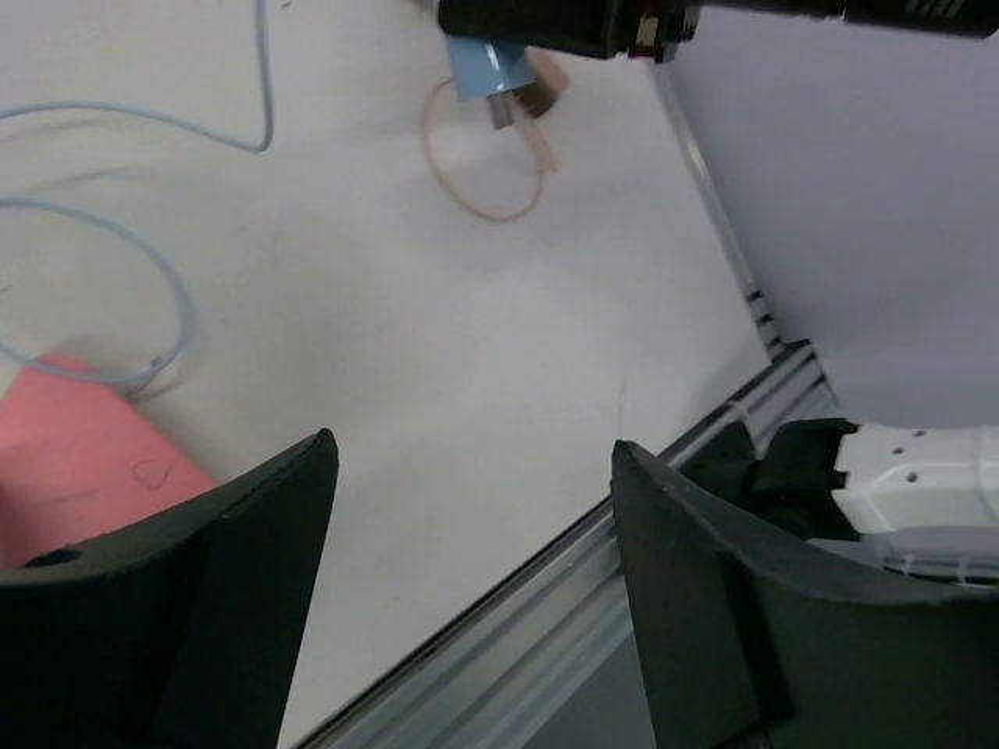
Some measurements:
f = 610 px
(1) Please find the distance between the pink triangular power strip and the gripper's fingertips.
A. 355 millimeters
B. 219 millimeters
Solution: B
